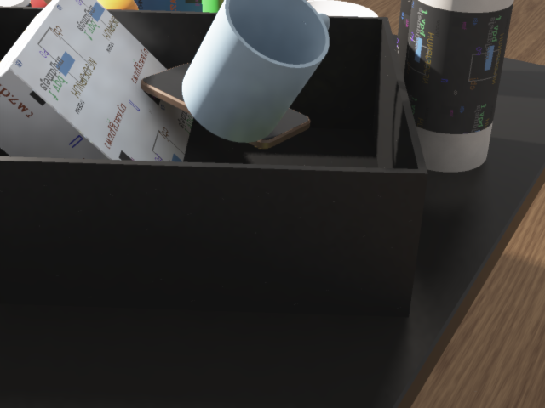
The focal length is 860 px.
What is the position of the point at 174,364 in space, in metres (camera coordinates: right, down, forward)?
(-0.065, 0.107, 0.574)

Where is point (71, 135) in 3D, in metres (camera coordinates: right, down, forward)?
(-0.147, -0.050, 0.625)

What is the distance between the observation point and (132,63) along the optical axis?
2.507 ft

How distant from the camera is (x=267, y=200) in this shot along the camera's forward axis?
0.572 m

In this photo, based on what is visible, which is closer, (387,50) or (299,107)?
(387,50)

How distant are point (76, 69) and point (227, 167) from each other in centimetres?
18.8

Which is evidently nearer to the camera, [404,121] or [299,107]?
[404,121]

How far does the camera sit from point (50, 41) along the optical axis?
0.668m

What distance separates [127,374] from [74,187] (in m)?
0.129

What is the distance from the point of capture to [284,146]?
83.6 centimetres

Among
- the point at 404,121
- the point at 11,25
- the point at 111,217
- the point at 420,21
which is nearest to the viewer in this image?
the point at 111,217

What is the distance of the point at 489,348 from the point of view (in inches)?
61.55

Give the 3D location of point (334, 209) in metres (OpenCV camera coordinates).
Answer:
(0.041, 0.004, 0.575)

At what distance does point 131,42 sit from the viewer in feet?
2.588

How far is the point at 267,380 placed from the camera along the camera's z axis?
1.847 feet

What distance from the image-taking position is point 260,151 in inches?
32.51

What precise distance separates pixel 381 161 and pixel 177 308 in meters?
0.260

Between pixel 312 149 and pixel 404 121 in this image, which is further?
pixel 312 149

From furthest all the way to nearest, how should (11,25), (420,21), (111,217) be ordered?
(11,25), (420,21), (111,217)

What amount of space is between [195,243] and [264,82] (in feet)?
0.413

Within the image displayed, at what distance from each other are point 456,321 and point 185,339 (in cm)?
20.3

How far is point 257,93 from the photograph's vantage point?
0.623 m
